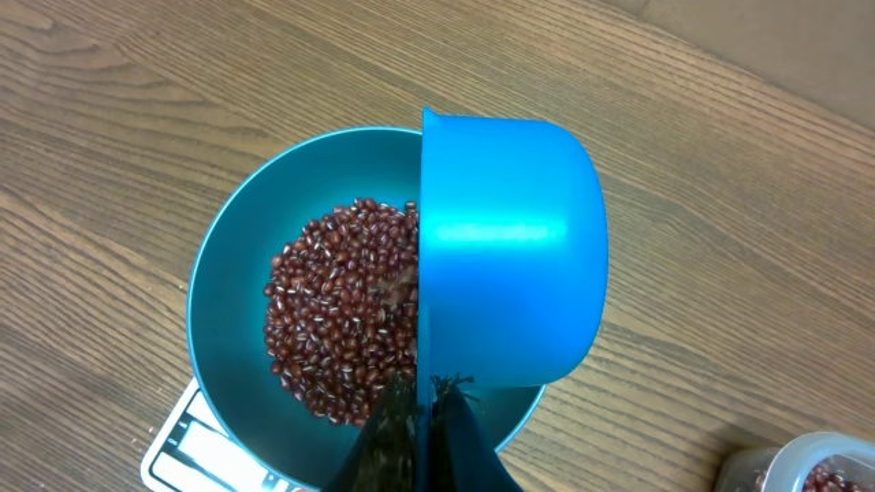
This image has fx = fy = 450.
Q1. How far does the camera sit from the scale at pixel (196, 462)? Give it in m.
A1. About 0.249 m

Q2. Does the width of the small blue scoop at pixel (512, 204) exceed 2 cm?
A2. Yep

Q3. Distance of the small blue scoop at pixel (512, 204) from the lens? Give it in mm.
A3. About 102 mm

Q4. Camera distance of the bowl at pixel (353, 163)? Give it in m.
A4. About 0.233 m

